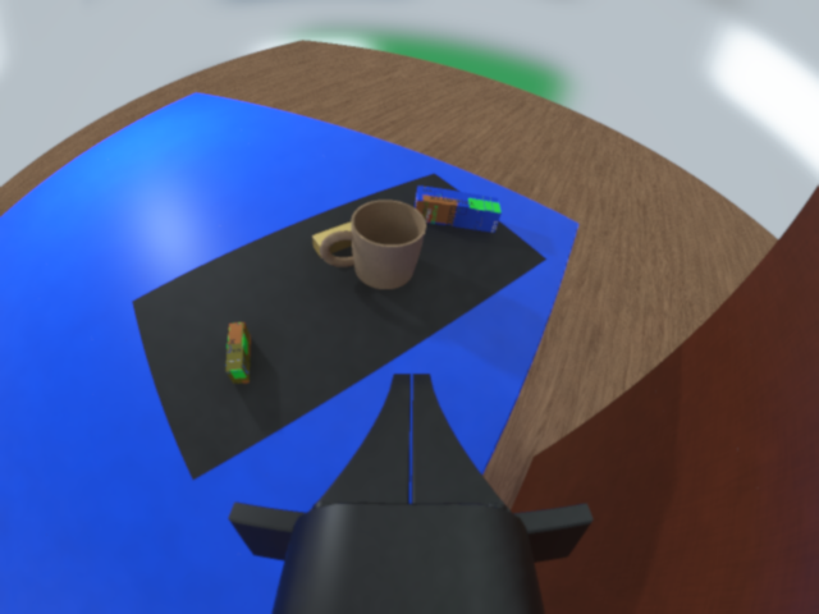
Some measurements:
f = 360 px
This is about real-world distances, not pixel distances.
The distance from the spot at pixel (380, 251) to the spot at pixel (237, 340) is 6.2 inches.
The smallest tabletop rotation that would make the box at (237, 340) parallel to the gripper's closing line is 77°.
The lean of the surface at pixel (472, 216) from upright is 0°.
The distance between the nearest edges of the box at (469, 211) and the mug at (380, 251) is 2.3 inches.
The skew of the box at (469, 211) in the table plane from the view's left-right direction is 3°.
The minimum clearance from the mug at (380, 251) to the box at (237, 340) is 4.1 inches.
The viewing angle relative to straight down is 38°.
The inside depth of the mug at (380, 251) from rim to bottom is 2.4 inches.
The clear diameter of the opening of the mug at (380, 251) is 2.8 inches.
